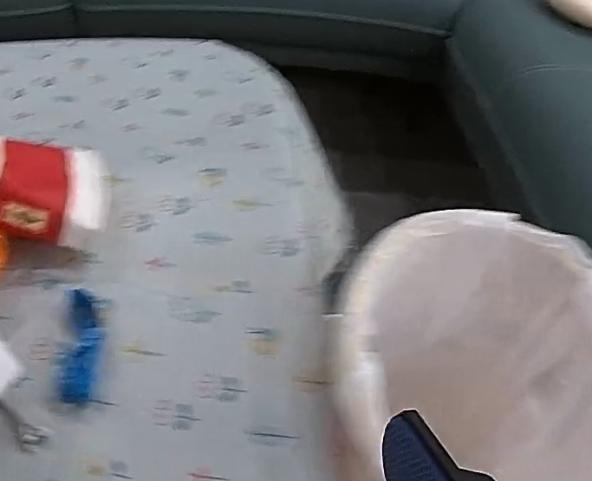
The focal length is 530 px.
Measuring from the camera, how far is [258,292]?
0.33m

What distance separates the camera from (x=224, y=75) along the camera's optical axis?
47.8 centimetres

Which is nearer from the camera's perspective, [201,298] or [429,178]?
[201,298]

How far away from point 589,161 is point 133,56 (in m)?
0.57

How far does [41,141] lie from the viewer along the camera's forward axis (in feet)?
1.26

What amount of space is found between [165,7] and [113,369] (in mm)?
728

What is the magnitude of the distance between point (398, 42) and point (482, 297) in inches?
26.41

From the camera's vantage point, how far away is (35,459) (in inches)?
9.27

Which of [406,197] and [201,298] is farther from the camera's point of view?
[406,197]

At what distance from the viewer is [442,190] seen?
1.12m

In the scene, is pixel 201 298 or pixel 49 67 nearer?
pixel 201 298

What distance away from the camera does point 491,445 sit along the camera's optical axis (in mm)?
459

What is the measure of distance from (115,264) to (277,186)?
0.13m

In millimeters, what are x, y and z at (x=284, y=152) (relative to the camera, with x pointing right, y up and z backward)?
(-8, 69, -422)

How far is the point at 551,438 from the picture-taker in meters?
0.39

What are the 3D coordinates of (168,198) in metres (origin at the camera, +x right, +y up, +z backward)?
(-0.088, 0.030, -0.367)

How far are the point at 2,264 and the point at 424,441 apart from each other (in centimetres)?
26.5

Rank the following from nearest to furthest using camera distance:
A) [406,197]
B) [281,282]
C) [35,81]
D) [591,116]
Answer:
[281,282] < [35,81] < [591,116] < [406,197]

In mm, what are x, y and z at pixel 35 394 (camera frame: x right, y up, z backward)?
(-138, -84, -258)

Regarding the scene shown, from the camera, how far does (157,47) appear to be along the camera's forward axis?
0.50 meters

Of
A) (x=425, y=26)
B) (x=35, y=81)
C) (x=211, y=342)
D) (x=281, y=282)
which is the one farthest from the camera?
(x=425, y=26)

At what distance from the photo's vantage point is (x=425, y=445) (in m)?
0.10

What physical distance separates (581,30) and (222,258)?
863mm
